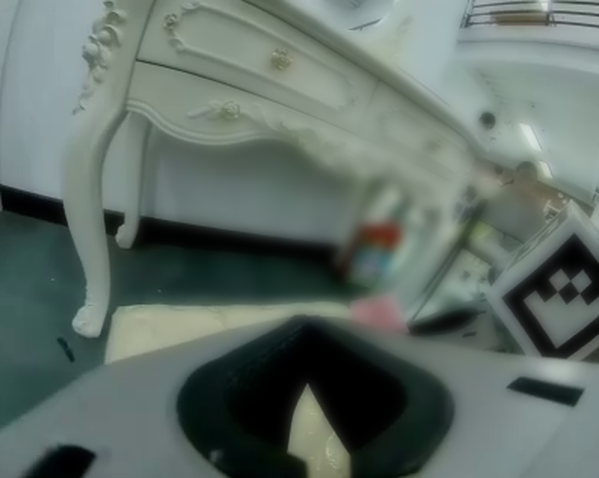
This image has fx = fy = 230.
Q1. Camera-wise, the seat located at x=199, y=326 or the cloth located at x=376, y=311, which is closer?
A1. seat

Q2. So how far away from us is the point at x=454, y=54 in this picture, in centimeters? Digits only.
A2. 203.1

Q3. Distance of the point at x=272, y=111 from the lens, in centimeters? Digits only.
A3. 32.3

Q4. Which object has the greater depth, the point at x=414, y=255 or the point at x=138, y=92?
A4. point at x=414, y=255

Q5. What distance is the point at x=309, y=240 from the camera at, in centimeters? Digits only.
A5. 108.6

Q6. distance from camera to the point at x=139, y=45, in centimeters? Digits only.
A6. 21.0

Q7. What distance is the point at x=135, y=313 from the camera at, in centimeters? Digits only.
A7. 15.9

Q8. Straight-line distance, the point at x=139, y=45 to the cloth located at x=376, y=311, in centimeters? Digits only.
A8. 44.8

